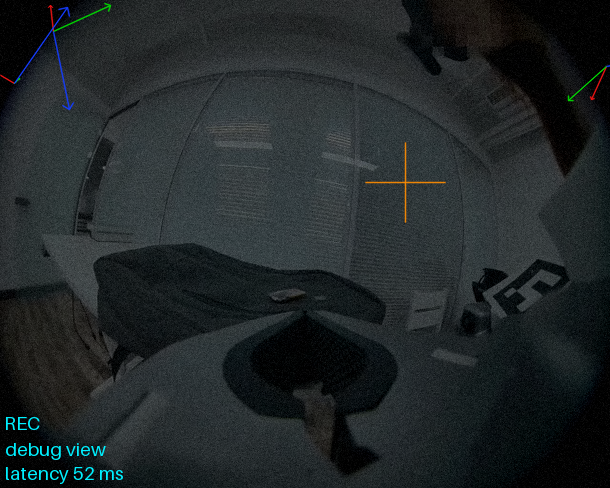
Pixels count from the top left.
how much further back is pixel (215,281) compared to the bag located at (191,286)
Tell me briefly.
I'd say 4.6cm.
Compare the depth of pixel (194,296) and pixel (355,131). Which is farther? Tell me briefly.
Farther: pixel (355,131)
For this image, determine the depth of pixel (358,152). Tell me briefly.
77.8cm, roughly.
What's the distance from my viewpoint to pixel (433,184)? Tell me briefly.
Its depth is about 83.7cm.
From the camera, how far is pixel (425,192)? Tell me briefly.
The depth is 82.5cm.
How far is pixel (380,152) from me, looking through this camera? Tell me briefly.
Looks like 79.8cm.
